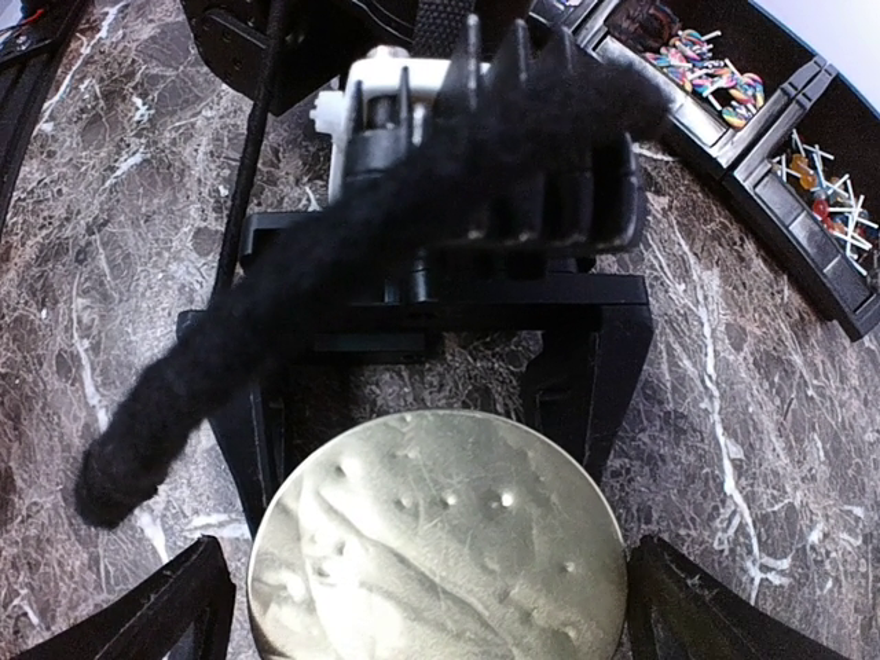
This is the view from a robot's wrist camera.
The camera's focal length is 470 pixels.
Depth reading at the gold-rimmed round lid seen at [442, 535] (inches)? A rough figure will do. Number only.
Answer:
4
